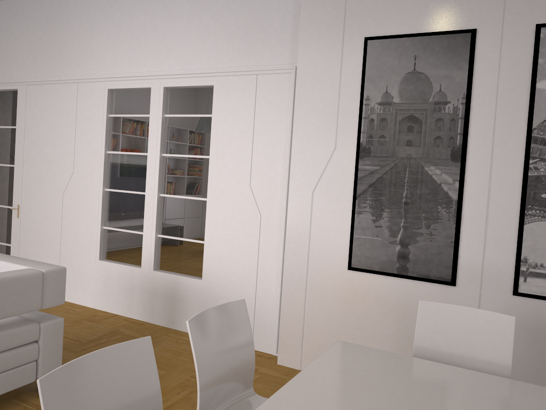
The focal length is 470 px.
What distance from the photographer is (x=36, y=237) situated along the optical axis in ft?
18.3

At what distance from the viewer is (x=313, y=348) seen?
380 centimetres

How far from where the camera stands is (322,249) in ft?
12.3

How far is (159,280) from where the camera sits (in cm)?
473

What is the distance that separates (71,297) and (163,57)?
2.83 meters

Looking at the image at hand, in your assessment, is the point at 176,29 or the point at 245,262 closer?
the point at 245,262

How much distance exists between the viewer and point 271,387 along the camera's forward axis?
11.5ft

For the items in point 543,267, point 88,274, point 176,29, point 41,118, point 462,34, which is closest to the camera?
point 543,267

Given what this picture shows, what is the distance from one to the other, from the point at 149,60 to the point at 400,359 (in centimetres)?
379

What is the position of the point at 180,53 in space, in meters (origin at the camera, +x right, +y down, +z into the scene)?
(-0.90, -1.38, 4.60)

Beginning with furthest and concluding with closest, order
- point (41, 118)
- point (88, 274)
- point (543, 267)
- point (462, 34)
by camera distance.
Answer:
point (41, 118) > point (88, 274) > point (462, 34) > point (543, 267)

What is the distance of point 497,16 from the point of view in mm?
3181

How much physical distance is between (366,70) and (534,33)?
3.67ft

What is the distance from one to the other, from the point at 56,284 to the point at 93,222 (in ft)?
6.79

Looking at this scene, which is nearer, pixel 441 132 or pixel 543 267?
pixel 543 267

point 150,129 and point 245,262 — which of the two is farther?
point 150,129

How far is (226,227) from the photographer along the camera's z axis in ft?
14.3

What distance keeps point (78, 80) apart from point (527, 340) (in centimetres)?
489

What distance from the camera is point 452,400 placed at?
1.87m

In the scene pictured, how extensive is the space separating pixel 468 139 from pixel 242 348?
6.92 ft

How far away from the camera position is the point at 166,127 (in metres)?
4.74

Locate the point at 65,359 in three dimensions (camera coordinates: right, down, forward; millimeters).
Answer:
(-1648, 1307, 3761)

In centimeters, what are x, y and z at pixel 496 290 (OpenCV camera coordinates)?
(151, 64, 319)
